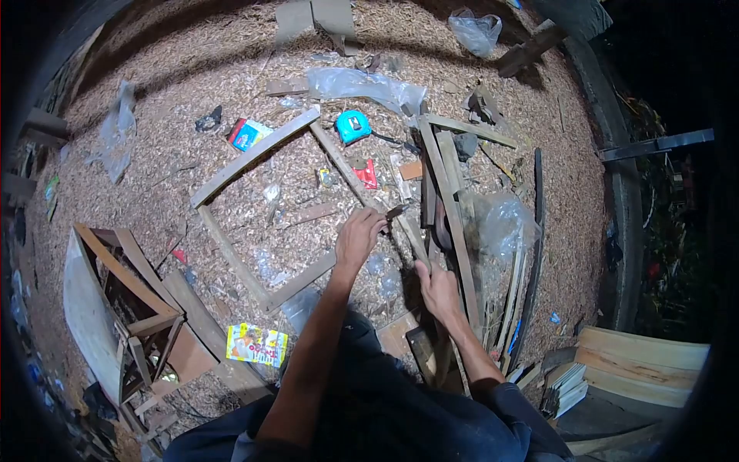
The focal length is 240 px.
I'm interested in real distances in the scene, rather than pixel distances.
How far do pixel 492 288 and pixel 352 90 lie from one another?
26.34 inches

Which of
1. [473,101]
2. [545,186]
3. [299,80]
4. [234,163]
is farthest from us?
[545,186]

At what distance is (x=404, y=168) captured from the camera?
1.844 ft

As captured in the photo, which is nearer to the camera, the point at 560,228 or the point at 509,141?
the point at 509,141

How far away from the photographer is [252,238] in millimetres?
487

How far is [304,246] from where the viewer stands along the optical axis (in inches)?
20.69

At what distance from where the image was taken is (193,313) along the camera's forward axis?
43.2 cm

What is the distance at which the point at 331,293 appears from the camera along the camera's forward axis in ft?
1.287

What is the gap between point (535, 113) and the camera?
0.657m

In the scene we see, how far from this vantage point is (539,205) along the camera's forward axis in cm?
64.9

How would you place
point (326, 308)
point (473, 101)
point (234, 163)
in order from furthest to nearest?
point (473, 101) > point (234, 163) > point (326, 308)

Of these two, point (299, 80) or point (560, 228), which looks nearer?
point (299, 80)

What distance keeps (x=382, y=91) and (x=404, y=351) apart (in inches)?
26.85

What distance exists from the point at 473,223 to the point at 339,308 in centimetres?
35.5

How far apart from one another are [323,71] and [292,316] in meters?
0.618

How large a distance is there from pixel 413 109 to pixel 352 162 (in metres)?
0.236

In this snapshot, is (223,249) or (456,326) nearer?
(456,326)

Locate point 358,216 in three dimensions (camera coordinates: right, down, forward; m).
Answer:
(-0.009, -0.029, 0.465)

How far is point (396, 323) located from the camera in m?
0.555

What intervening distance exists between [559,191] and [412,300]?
0.763m

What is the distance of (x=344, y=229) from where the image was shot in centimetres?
46.4

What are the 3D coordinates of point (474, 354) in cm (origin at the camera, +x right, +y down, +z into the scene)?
(19.6, 21.8, 34.8)

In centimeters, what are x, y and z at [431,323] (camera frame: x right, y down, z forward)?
(16.1, 22.1, 52.4)
